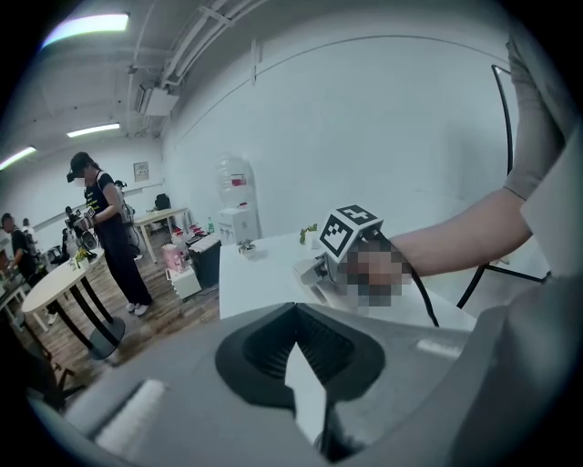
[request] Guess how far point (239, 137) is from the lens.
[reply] 1.164 metres
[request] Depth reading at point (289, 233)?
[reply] 1.206 metres
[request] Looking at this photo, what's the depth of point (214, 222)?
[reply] 1.512 metres
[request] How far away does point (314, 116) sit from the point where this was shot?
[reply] 0.759 metres
